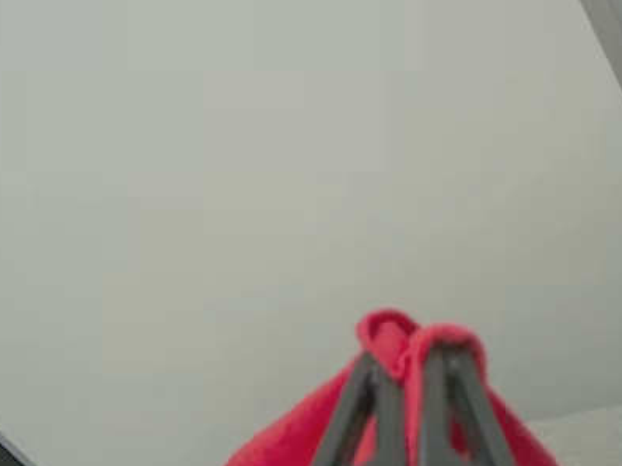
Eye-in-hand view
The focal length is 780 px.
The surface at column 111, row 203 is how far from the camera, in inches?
31.2 inches
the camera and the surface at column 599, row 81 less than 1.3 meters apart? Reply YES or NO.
YES
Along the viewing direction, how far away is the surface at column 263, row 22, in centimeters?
62.5 centimeters
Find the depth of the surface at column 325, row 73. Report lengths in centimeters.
62.6 centimeters
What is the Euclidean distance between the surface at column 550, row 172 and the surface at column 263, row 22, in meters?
0.250 meters
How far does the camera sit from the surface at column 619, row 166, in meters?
0.566 meters
